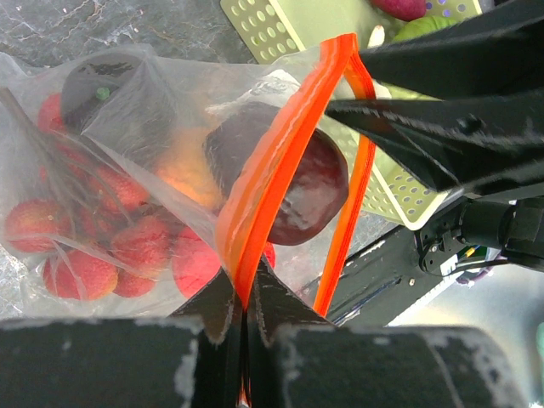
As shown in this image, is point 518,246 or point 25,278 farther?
point 518,246

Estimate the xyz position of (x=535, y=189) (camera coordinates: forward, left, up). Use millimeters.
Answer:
(159, -110, 6)

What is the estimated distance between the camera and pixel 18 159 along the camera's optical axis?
0.269 meters

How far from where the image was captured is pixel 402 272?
0.498 meters

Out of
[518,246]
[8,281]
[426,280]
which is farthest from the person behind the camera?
[426,280]

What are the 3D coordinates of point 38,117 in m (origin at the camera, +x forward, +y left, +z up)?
(0.273, 0.181, 0.067)

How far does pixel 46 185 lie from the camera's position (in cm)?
28.0

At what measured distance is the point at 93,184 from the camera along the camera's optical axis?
0.940 ft

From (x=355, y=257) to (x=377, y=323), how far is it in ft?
0.330

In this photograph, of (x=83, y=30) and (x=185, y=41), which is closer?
(x=83, y=30)

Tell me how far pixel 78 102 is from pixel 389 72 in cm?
23.0

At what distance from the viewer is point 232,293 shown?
9.5 cm

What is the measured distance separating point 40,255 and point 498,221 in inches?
20.22

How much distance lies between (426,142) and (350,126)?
0.040 m

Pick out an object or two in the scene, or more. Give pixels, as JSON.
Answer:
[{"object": "big dark plum", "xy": [310, 183]}, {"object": "orange zipper", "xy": [285, 144]}]

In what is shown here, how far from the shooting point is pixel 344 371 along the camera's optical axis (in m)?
0.031

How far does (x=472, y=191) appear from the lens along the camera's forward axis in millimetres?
191

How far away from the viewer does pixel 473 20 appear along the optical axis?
171 millimetres
